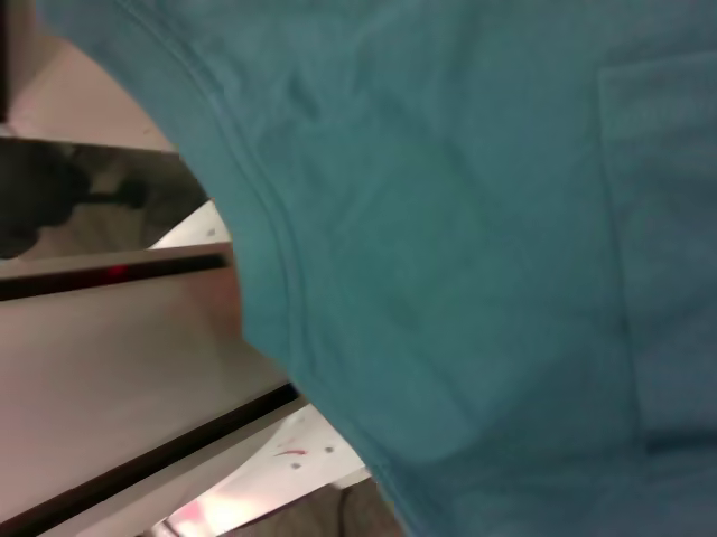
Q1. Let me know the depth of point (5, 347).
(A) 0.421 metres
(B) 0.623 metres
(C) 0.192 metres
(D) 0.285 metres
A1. A

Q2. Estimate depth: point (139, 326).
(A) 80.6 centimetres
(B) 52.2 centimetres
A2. B

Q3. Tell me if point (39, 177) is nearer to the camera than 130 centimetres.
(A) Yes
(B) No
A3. A

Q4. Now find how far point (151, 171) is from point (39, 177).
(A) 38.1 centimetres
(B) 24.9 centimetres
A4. B

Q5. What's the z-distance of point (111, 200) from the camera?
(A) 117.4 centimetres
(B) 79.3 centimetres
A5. A

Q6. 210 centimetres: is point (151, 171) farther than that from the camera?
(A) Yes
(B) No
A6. B

